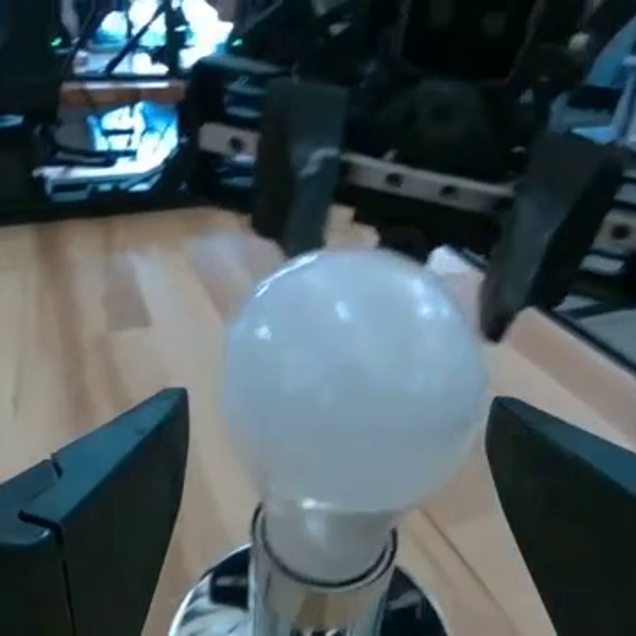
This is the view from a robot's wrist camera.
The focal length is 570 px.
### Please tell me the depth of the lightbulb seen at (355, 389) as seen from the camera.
about 91 mm

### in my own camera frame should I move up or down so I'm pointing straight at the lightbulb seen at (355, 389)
up

